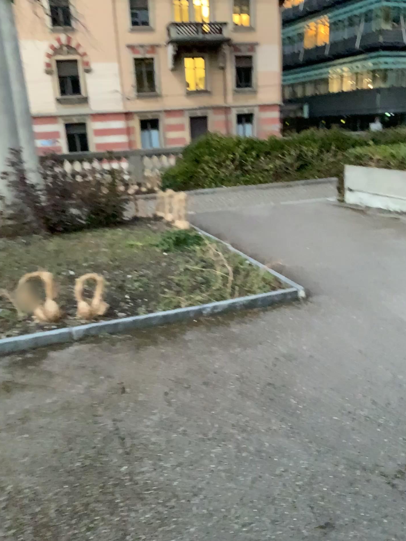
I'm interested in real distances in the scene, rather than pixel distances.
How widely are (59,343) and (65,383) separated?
55 cm

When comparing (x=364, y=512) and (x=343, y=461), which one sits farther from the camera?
(x=343, y=461)

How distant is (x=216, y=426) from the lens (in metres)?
2.26

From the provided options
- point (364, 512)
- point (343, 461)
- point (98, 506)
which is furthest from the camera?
point (343, 461)

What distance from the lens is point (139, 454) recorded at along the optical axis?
2.10 meters

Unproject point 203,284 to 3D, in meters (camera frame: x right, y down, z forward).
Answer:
(0.00, 0.13, 4.07)

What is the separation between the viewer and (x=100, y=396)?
258 cm

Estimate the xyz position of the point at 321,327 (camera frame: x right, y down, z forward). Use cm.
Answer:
(84, 41, 322)

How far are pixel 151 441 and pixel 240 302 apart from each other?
59.9 inches

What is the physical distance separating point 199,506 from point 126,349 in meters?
1.45

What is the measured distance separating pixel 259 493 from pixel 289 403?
638 mm

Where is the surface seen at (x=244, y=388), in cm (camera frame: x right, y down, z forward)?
(23, 66, 258)

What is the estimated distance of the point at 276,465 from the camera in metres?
1.98

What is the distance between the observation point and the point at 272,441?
2129 millimetres

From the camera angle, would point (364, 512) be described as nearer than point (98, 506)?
Yes

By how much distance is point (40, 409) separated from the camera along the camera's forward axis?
2510 mm

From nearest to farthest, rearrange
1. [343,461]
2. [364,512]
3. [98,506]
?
1. [364,512]
2. [98,506]
3. [343,461]

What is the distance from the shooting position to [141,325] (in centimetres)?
343

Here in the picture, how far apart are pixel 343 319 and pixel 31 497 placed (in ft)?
7.60

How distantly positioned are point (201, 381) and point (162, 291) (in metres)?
1.42

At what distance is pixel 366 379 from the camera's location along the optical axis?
2567 mm

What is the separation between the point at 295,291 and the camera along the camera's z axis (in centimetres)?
365

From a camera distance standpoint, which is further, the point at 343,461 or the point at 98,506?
the point at 343,461
